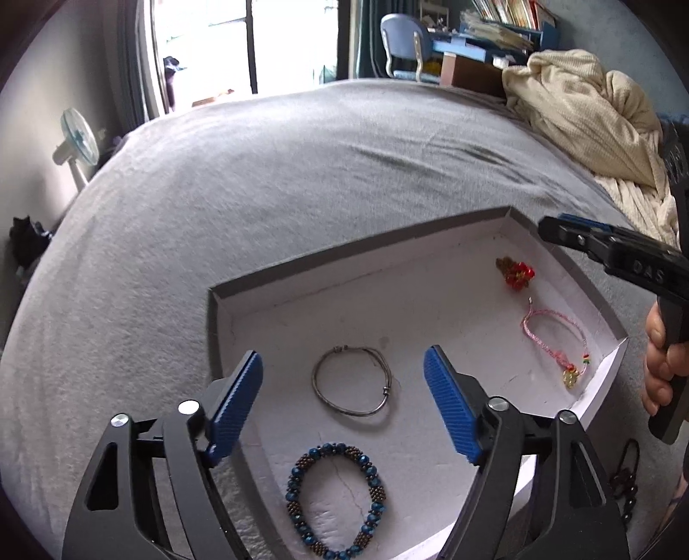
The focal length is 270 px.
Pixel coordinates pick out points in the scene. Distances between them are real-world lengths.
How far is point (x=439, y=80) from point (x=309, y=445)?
around 51.1 in
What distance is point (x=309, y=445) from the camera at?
around 5.0 in
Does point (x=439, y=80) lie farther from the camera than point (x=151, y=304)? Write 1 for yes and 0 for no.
1
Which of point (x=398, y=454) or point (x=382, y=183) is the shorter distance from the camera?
point (x=398, y=454)
